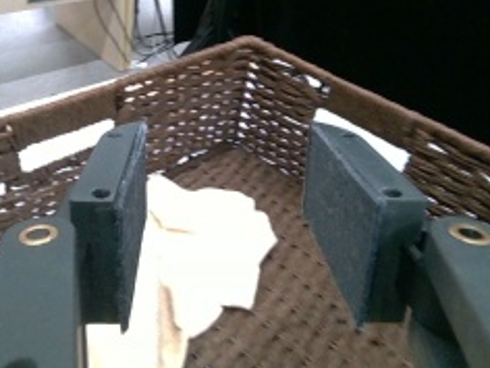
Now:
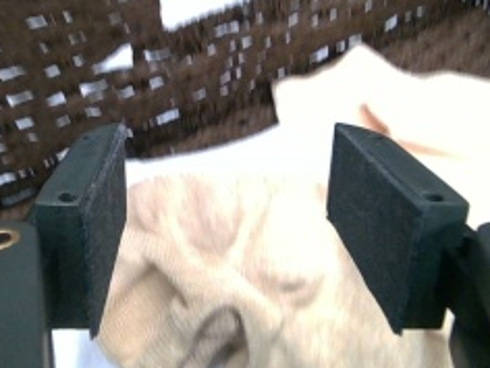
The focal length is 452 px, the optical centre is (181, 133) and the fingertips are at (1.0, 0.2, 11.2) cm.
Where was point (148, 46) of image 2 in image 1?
[14, 182]
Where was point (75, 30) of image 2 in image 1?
out of view
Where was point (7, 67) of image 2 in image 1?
out of view
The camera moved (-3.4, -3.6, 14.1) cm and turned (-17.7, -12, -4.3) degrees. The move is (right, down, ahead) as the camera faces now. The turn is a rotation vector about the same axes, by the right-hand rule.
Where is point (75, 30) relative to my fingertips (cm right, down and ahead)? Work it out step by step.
Match in image 1: out of view, so can't triangulate
Depth by eye ≈ 16.2 cm
Right of the camera = (x − centre x) × depth ÷ focal length = (75 − 181) × 16.2 ÷ 452 = -3.8 cm
Down from the camera = (y − centre y) × depth ÷ focal length = (30 − 133) × 16.2 ÷ 452 = -3.7 cm
From the fingertips = (right, down, depth) − fingertips = (-3.8, -3.7, 16.2) − (1.0, 0.2, 11.2) = (-4.8, -3.9, 5.0) cm
Would closing now pinch that exact spot? no
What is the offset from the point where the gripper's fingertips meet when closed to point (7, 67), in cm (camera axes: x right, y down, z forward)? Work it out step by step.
Match in image 1: out of view, so can't triangulate
Depth by eye ≈ 15.9 cm
Right of the camera = (x − centre x) × depth ÷ focal length = (7 − 181) × 15.9 ÷ 452 = -6.1 cm
Down from the camera = (y − centre y) × depth ÷ focal length = (67 − 133) × 15.9 ÷ 452 = -2.3 cm
From the fingertips = (right, down, depth) − fingertips = (-6.1, -2.3, 15.9) − (1.0, 0.2, 11.2) = (-7.1, -2.5, 4.7) cm
Would closing now pinch that exact spot? no
